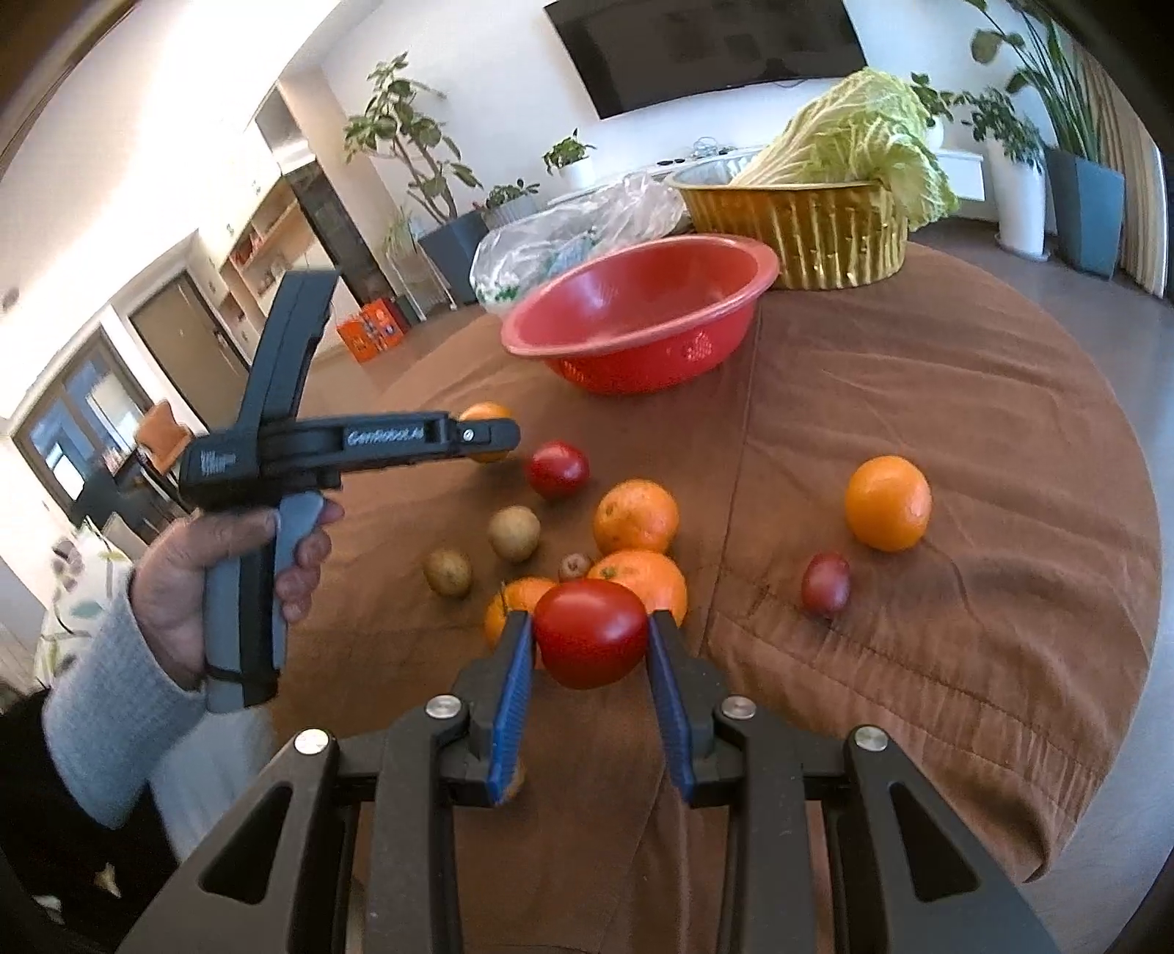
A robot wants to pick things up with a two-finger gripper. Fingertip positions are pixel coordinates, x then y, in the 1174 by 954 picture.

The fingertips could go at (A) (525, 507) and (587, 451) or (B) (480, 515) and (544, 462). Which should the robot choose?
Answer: A

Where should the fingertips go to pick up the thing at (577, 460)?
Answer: [[519, 508], [608, 458]]

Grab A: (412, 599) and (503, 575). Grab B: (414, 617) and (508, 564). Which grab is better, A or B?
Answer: A

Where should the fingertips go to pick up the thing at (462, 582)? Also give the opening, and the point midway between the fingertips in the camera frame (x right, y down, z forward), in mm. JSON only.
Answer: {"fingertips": [[437, 611], [470, 553]], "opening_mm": 37, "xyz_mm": [-68, 37, 219]}

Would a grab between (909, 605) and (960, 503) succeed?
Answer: No

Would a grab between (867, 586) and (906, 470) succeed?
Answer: Yes

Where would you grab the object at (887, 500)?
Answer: [[819, 506], [949, 536]]

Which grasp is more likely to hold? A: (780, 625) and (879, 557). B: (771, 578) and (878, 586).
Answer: B

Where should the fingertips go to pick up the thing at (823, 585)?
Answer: [[773, 587], [875, 597]]

